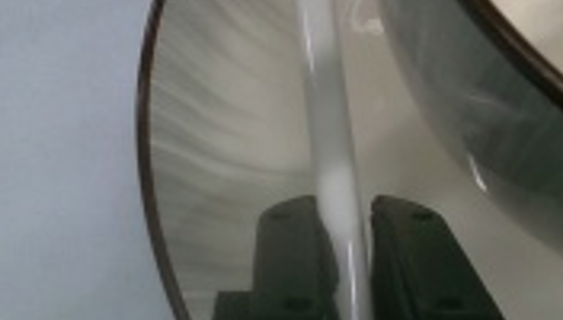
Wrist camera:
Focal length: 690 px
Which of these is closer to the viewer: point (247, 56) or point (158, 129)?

Point (158, 129).

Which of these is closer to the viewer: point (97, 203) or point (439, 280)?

Point (439, 280).

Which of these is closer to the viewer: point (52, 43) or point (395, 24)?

Point (395, 24).

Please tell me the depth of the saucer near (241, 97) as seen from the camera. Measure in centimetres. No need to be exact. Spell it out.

Thirteen centimetres.

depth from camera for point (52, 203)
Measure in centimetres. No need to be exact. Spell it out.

Fourteen centimetres.

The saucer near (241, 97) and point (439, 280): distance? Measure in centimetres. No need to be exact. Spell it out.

Six centimetres.

